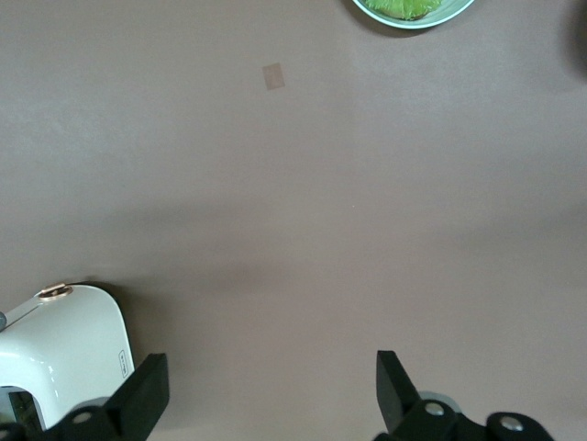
1. Estimate the left/right move needed to align the gripper with the bowl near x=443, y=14. Use centimetres. Tell me briefly.
About 18.5 centimetres right.
2. Still short of the bowl after the jaws advance 44 centimetres straight ahead?
No.
